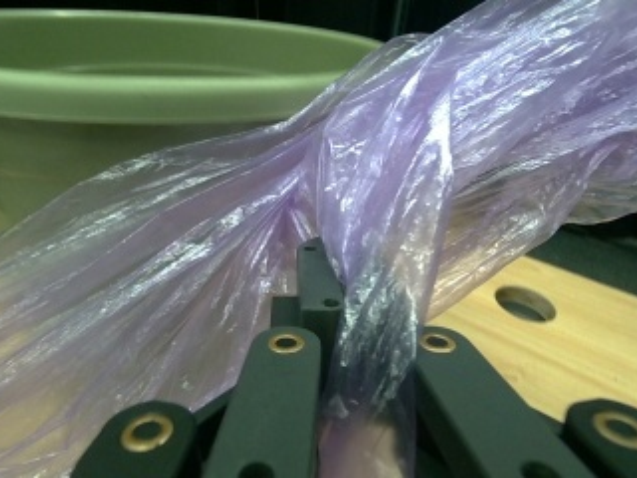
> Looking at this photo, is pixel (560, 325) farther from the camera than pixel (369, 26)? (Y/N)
N
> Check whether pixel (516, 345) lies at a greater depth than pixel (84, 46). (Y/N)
Y
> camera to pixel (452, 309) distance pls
Pixel (452, 309) has a depth from the camera of 0.366 metres.
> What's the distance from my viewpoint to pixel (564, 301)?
Relative to the camera, pixel (564, 301) sits at a depth of 0.389 metres.
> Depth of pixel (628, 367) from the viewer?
In camera coordinates, pixel (628, 367) has a depth of 0.325 metres.
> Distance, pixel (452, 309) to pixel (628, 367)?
The 3D distance between pixel (452, 309) and pixel (628, 367) comes to 0.126 metres.
